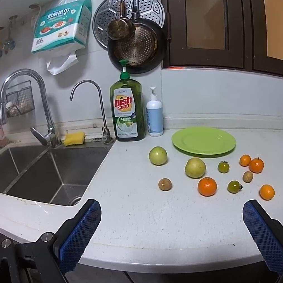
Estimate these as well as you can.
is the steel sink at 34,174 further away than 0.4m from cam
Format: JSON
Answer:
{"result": true}
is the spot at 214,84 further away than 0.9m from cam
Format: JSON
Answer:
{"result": false}
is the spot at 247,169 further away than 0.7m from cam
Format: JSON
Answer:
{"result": false}
